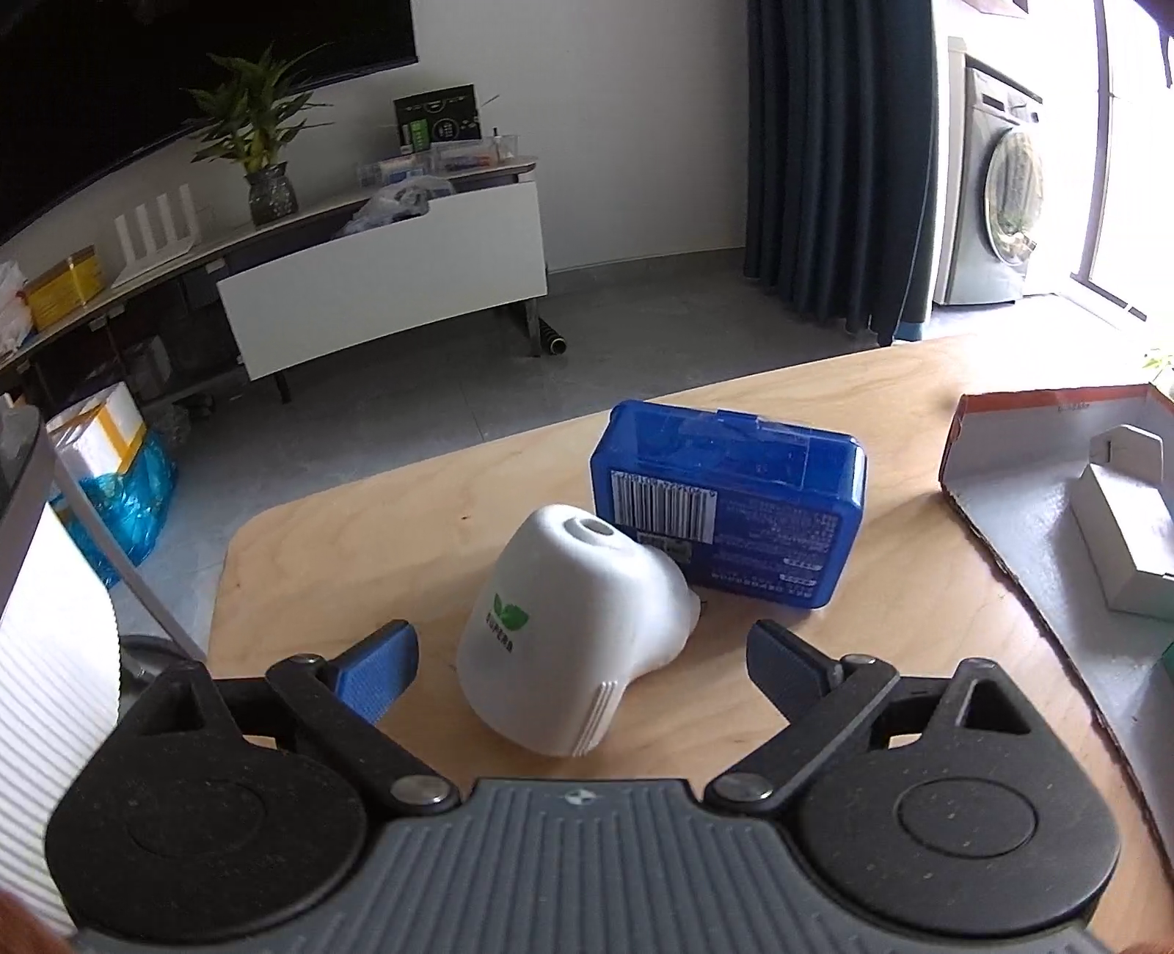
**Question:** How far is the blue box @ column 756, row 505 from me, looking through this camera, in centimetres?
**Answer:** 16.5

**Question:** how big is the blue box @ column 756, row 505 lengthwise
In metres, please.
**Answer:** 0.089

